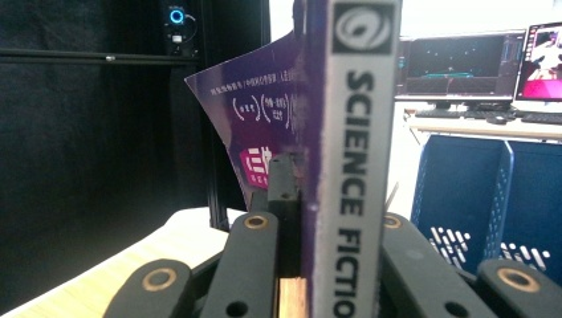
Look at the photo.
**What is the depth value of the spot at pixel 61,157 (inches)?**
43.3 in

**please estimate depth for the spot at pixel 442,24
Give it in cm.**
223.3 cm

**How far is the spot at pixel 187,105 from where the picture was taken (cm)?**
159.6 cm

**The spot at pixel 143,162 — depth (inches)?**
55.8 in

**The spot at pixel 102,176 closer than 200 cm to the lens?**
yes

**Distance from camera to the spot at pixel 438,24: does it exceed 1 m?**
yes

